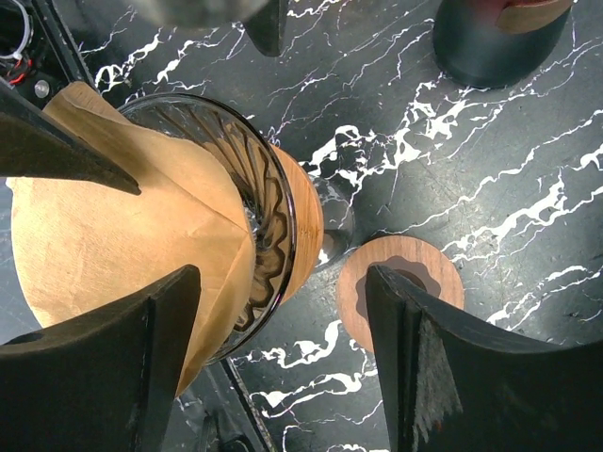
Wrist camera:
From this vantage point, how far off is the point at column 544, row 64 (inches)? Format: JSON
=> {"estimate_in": 11.1}
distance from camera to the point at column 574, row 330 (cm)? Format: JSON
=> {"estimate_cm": 28.4}
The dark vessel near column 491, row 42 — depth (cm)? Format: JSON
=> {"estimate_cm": 23.9}
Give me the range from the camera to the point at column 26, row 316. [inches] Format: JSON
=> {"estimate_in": 17.4}
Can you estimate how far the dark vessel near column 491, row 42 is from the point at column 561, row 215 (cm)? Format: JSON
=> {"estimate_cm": 14.2}
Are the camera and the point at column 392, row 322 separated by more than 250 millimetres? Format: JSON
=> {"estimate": false}
